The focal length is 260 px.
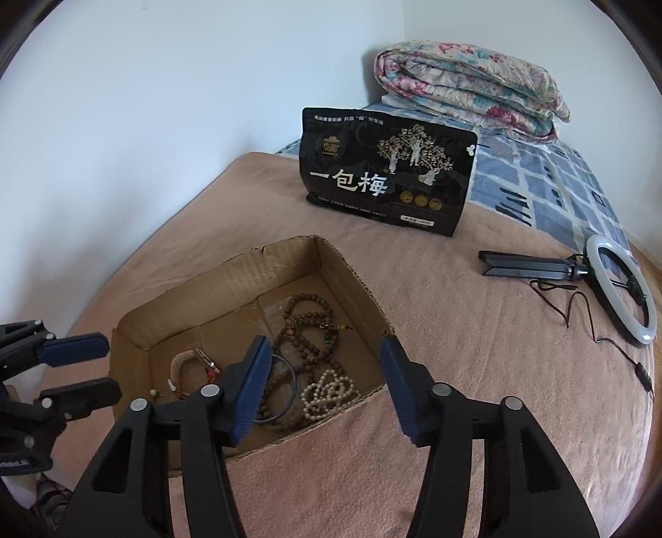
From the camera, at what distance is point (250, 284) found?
0.895 ft

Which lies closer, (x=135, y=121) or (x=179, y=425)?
(x=179, y=425)

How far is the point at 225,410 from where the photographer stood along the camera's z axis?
0.069 meters

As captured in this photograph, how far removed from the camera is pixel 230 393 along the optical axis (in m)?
0.076

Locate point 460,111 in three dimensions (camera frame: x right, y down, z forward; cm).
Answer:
(48.7, -58.9, 68.6)

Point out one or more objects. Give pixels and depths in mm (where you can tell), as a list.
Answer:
- pink blanket (476, 352): 223 mm
- white pearl strand (327, 395)
- black snack pouch (388, 171): 307 mm
- ring light (620, 289)
- brown bead necklace (304, 327)

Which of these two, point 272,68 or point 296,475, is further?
point 272,68

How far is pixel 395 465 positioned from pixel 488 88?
3.338 ft

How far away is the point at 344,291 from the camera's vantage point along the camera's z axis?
0.840 ft

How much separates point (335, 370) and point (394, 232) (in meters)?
0.209

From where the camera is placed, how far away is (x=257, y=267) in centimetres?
26.6

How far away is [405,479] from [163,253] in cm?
44.7

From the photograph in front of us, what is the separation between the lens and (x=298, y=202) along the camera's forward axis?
404 millimetres

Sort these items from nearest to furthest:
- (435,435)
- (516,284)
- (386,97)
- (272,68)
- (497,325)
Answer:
(435,435) → (497,325) → (516,284) → (272,68) → (386,97)

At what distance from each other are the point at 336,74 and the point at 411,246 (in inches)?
27.20

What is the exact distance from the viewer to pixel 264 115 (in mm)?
517

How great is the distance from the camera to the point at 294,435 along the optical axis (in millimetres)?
146

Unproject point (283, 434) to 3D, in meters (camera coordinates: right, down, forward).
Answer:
(-0.037, 0.140, 0.191)
